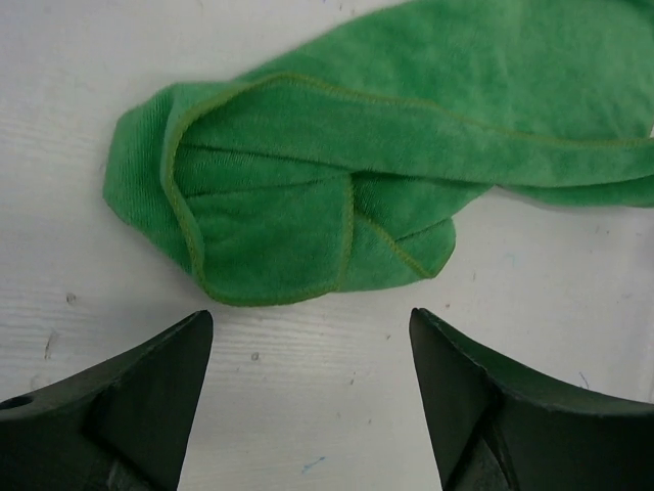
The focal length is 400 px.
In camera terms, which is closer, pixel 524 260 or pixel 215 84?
pixel 215 84

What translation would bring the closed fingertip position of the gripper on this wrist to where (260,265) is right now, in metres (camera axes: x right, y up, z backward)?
(-0.029, 0.016, -0.051)

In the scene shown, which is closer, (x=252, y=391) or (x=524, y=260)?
(x=252, y=391)

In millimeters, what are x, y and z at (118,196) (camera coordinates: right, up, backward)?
(-92, 22, -169)

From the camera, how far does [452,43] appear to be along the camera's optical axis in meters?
0.237

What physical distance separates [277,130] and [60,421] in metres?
0.150

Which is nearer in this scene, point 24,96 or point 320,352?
point 24,96

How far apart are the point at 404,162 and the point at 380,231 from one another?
0.127 ft

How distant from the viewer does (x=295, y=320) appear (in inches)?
8.89

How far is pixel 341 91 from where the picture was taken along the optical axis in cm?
20.1

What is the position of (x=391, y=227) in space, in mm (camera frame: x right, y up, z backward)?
(32, 12, -220)

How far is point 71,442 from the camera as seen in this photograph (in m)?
0.066

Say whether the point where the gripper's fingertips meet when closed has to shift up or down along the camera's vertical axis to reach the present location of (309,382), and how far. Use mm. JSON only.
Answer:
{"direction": "down", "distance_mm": 54}

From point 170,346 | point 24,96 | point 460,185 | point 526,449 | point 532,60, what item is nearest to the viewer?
point 526,449

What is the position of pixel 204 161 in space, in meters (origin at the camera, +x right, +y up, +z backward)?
(-0.059, 0.040, -0.181)

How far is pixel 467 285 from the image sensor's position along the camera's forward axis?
28.0cm

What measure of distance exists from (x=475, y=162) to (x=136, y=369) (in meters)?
0.197

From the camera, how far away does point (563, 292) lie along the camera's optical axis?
32.6 centimetres

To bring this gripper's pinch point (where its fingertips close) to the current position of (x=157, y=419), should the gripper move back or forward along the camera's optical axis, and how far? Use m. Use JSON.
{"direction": "back", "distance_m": 0.050}

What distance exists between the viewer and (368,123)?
7.85 inches

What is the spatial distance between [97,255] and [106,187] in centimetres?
3.3

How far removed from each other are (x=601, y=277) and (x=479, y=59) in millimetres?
227

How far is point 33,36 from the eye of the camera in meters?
0.164

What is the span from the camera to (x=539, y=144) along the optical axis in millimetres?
257

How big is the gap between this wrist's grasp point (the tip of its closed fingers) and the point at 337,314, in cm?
9.1

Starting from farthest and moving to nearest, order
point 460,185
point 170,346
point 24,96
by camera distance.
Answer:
point 460,185
point 24,96
point 170,346

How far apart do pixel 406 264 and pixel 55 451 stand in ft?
0.611
